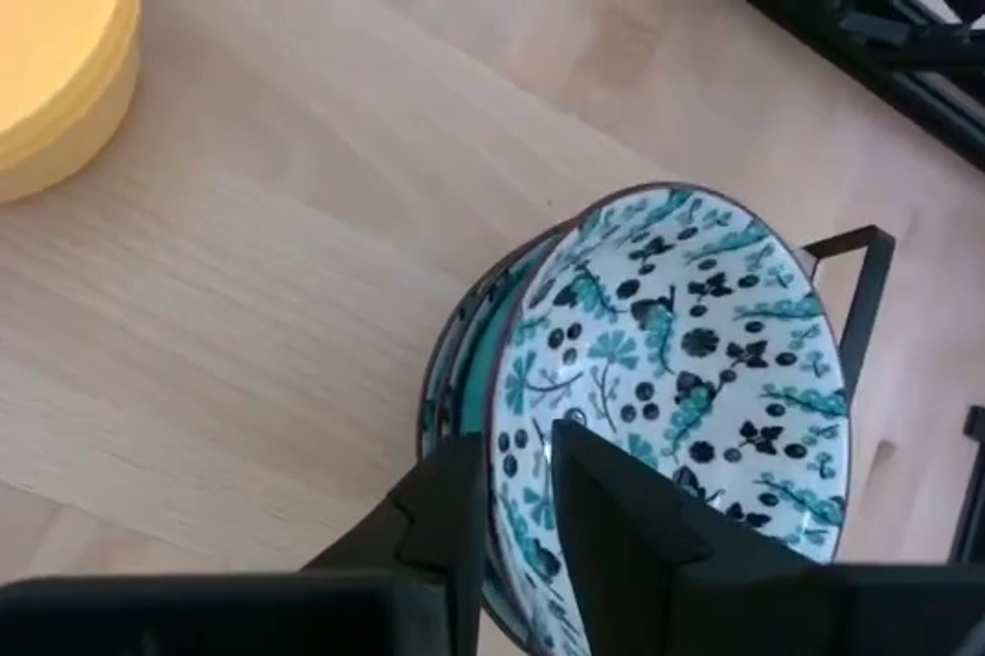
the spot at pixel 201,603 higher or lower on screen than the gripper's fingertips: lower
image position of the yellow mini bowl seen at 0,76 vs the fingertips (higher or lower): higher
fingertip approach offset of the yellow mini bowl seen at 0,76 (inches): 2
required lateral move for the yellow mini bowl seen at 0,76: left
